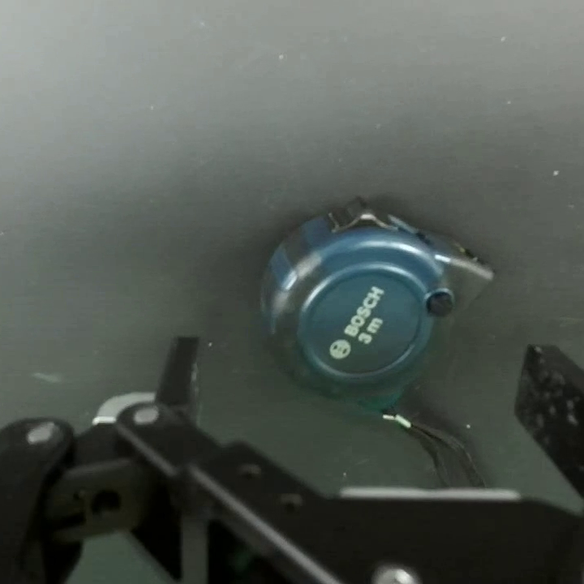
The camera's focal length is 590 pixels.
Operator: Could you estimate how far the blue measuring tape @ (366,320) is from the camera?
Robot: The blue measuring tape @ (366,320) sits about 18.6 centimeters away.
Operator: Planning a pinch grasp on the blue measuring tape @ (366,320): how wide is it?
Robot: About 6.0 centimeters.
